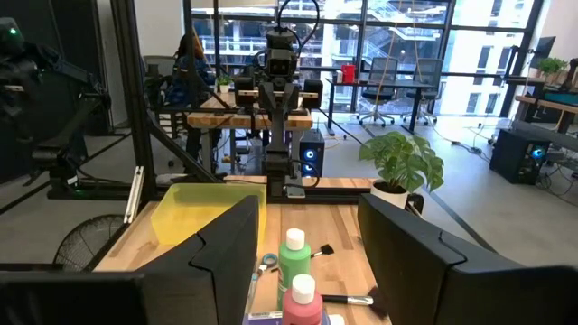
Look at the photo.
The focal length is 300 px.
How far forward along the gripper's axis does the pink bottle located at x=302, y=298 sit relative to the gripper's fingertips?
Approximately 170 mm.
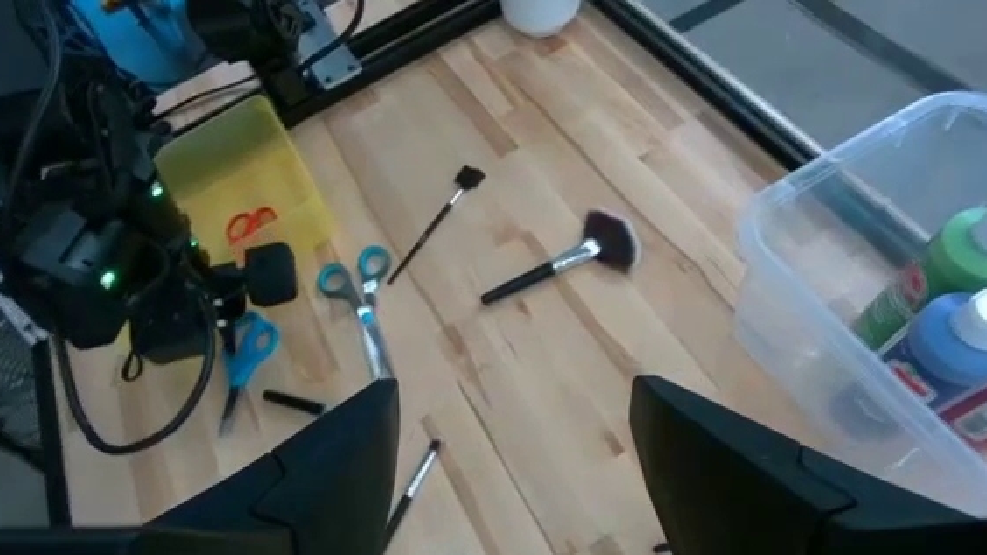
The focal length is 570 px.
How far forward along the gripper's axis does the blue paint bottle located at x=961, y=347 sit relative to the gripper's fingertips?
Approximately 172 mm.
